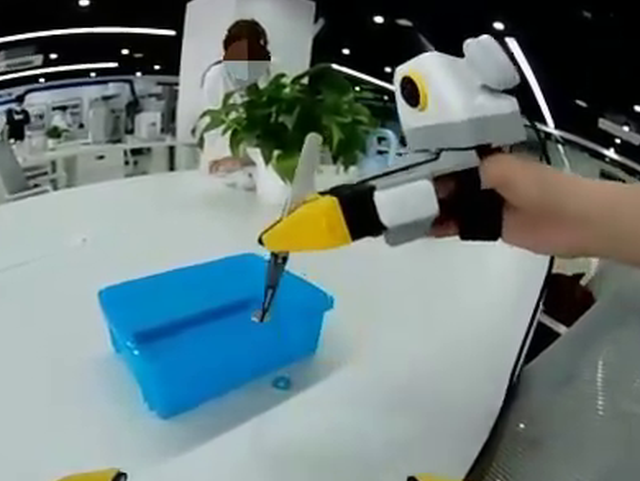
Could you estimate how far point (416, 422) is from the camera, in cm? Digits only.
23.3
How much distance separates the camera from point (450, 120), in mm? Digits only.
189
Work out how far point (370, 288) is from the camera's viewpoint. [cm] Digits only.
45.0
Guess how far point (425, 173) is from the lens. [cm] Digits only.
18.3
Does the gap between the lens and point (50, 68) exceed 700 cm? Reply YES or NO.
NO
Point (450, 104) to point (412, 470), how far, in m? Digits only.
0.233
